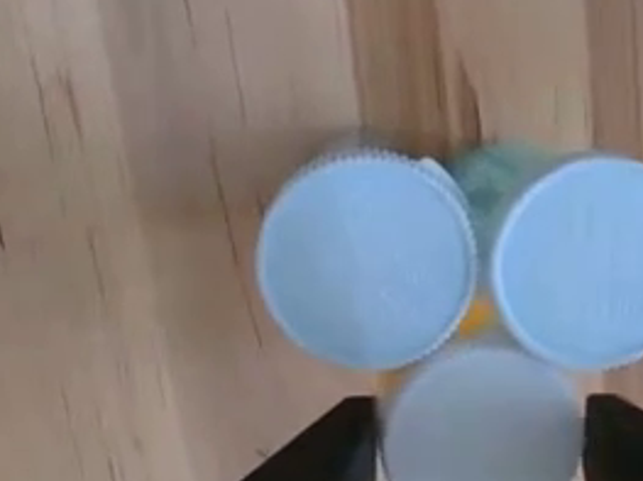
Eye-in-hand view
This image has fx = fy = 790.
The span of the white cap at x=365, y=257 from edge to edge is 2.6 cm.
